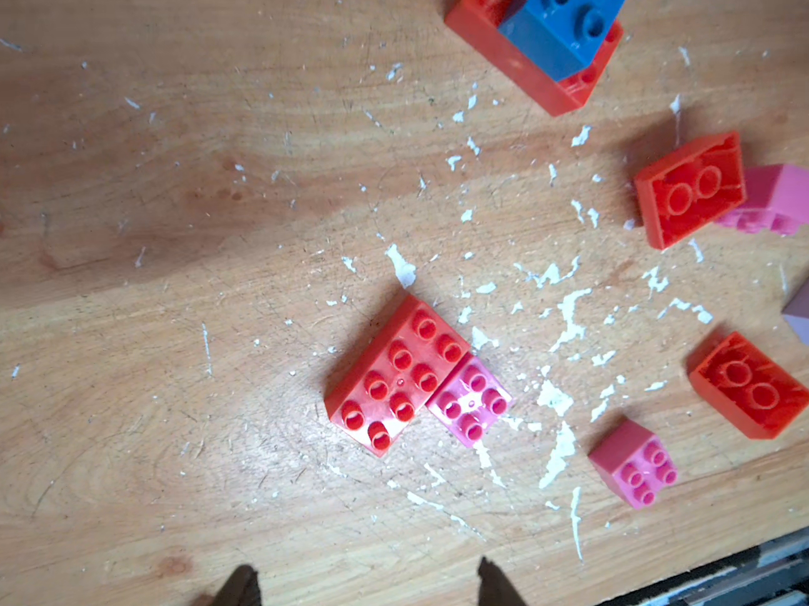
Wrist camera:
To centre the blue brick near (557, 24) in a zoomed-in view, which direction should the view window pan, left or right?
Right
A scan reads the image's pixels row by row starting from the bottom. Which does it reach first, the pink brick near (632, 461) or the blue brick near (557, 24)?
The pink brick
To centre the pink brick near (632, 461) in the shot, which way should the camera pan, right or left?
Right
